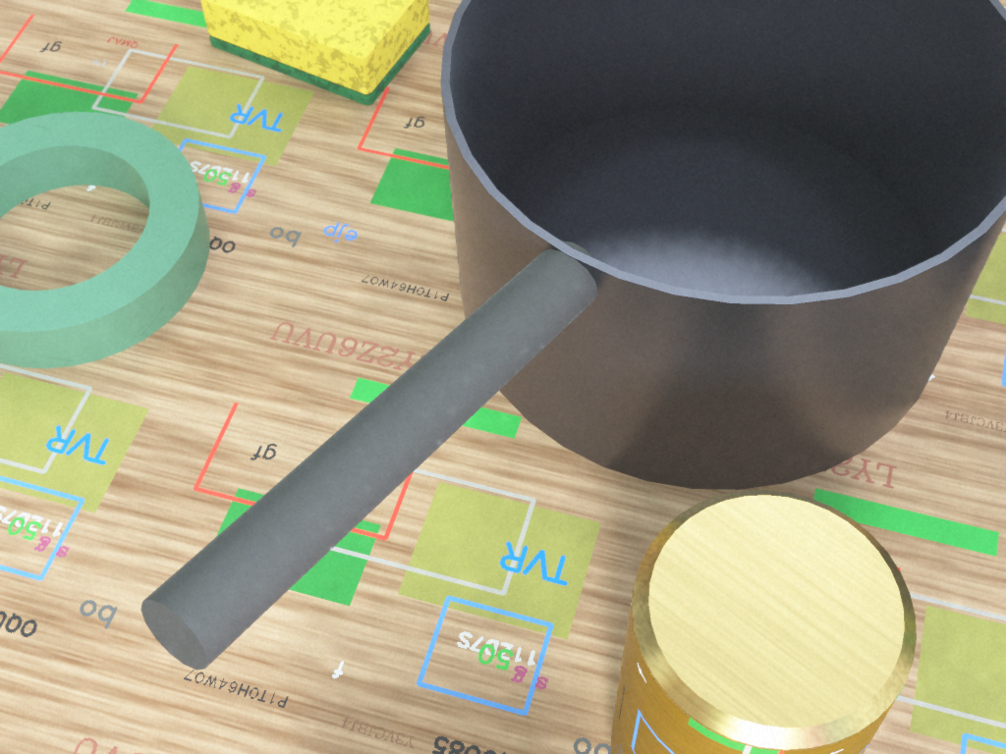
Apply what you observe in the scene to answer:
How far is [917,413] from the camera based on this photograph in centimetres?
52.7

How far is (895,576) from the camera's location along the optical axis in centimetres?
36.8

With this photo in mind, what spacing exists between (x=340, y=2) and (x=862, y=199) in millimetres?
242

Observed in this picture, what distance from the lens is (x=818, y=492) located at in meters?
0.508

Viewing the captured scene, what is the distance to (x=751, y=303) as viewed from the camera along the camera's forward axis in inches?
16.24

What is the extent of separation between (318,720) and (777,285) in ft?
0.809

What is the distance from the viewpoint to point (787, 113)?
602 mm

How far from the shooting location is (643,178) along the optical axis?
1.936 feet

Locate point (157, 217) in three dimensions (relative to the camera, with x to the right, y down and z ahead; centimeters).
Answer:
(-13.7, -6.3, 55.4)

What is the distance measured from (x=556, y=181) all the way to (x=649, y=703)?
0.278 m

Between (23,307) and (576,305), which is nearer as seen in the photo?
(576,305)

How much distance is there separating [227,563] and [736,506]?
137mm

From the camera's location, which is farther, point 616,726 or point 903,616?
point 616,726

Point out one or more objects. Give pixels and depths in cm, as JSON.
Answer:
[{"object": "can", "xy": [762, 632], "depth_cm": 35.9}]

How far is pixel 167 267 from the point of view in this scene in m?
0.539

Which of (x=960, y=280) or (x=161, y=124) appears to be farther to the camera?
(x=161, y=124)

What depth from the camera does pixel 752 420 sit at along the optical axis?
46.8cm

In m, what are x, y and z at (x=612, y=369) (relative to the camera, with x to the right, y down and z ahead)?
(0.036, -0.002, 0.460)
